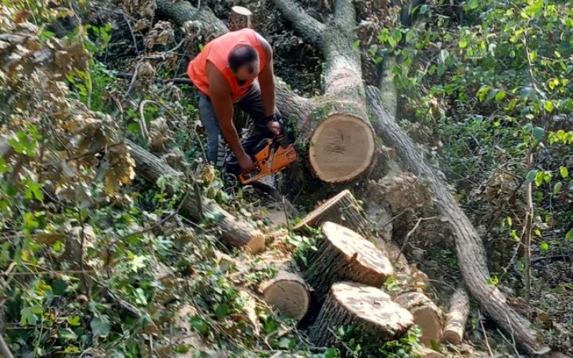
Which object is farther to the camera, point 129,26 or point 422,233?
point 129,26

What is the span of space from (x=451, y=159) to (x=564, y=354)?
515 centimetres

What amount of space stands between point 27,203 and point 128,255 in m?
0.78

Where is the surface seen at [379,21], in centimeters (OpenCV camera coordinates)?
(111, -186, 1524)

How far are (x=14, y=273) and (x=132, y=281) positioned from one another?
1.41m

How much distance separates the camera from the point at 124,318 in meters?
6.22

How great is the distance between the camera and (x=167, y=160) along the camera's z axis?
32.0ft

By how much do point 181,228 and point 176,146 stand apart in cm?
307

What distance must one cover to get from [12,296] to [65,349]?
61 centimetres

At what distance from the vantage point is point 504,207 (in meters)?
11.4

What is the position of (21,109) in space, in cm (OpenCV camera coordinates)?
(-117, -31, 571)

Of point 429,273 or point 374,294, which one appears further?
point 429,273

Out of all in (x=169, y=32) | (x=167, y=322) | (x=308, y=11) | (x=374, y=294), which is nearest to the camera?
(x=167, y=322)

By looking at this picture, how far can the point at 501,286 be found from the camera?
35.0ft

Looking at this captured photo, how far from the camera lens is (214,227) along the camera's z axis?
29.1 ft

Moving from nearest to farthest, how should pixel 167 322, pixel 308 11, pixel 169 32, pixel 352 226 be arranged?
1. pixel 167 322
2. pixel 352 226
3. pixel 169 32
4. pixel 308 11

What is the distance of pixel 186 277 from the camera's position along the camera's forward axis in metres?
7.40

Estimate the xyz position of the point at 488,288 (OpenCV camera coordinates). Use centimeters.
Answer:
(157, 85, 998)

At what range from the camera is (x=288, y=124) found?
38.1ft

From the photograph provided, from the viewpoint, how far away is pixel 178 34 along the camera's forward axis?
15.0 metres

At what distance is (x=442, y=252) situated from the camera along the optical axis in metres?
11.3

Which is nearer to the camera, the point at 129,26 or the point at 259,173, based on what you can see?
the point at 259,173

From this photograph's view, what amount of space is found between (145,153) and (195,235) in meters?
1.73
